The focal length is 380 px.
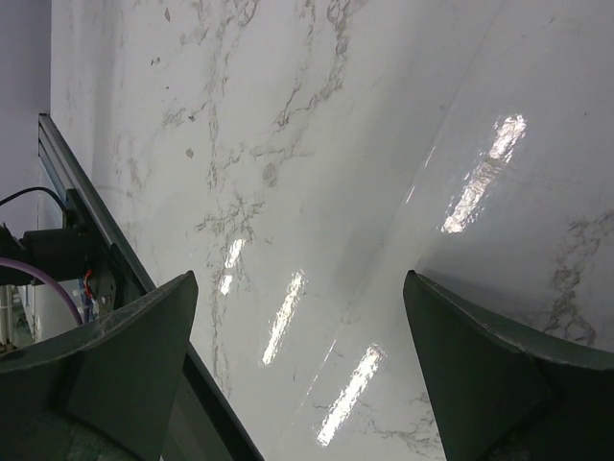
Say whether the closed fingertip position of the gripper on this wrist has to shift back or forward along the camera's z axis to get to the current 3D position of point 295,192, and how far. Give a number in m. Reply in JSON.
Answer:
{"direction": "forward", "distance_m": 0.048}

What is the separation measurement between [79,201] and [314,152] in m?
0.41

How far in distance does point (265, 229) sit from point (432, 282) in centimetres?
11.2

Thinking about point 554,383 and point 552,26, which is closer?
point 554,383

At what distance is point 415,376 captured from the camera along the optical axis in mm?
157

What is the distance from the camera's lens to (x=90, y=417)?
0.08 metres

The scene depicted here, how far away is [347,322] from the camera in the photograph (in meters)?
0.18

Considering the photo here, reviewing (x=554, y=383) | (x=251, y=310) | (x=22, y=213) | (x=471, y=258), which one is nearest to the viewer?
(x=554, y=383)

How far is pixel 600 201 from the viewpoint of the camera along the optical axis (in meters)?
0.11

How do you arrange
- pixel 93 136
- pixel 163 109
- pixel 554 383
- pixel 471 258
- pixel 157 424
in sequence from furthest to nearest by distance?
pixel 93 136 > pixel 163 109 > pixel 471 258 > pixel 157 424 > pixel 554 383

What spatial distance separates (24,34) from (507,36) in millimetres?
677

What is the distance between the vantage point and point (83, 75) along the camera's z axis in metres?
0.43

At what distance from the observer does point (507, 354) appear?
2.99 inches

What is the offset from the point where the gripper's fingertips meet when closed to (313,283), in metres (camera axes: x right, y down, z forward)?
(0.006, 0.006, 0.046)

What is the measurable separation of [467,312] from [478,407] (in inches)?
0.92

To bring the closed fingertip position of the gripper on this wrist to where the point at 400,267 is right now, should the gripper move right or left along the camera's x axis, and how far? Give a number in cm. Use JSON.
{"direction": "right", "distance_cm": 4.2}

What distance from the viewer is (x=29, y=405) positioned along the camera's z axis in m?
0.06

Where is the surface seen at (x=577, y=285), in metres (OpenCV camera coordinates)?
(0.083, 0.017, 0.113)

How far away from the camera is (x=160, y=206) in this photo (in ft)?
1.04

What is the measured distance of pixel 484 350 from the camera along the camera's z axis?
86mm

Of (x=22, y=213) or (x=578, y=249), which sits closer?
(x=578, y=249)

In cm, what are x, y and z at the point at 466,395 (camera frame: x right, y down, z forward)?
(4.1, 4.2, 9.5)

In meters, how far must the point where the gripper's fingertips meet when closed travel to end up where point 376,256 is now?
0.04

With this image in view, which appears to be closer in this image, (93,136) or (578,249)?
(578,249)

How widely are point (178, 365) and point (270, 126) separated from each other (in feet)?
0.43

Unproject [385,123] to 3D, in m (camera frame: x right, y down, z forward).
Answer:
(0.033, -0.044, 0.155)

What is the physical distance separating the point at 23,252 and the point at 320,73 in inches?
15.20
